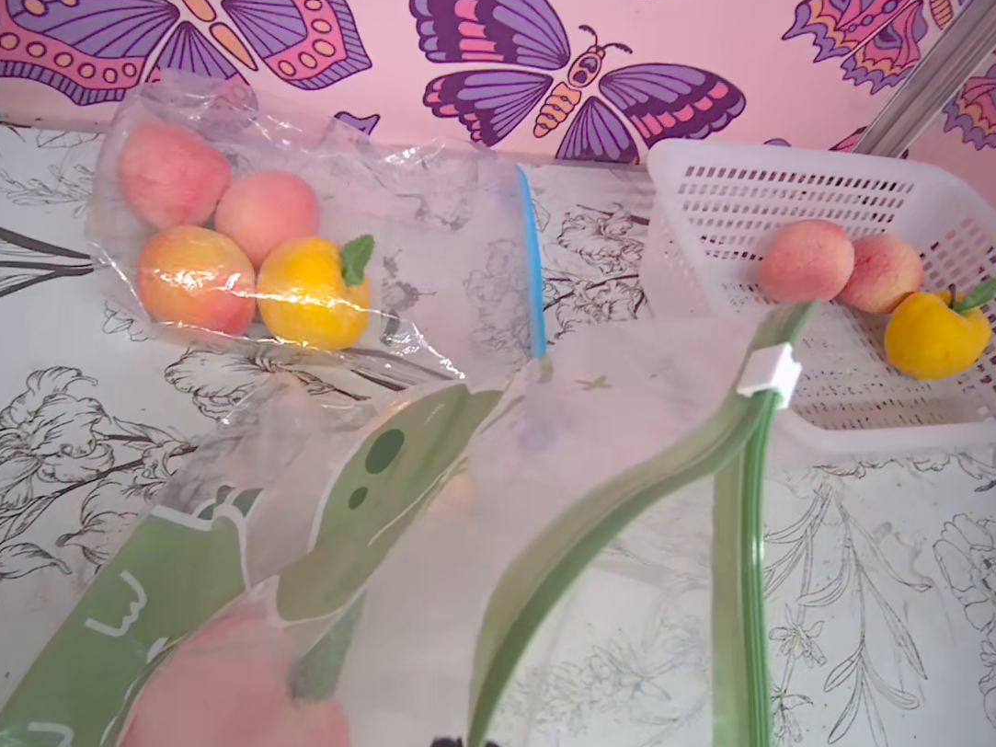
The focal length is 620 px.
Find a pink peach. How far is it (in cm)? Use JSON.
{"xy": [176, 171], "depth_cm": 39.6}
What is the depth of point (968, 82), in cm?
64.4
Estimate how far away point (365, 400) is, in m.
0.426
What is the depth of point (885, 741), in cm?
39.0
